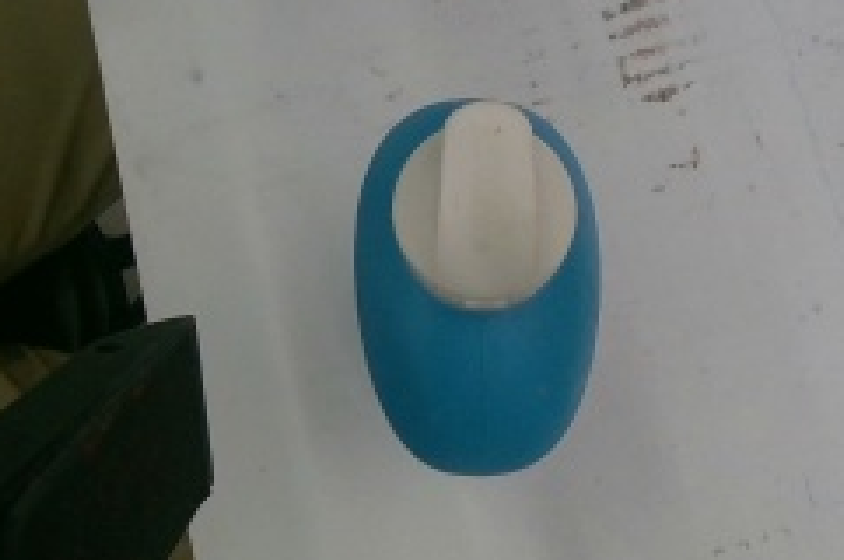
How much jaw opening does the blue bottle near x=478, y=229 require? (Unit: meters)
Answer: Around 0.049 m
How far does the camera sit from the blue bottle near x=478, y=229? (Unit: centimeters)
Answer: Around 12.9 cm
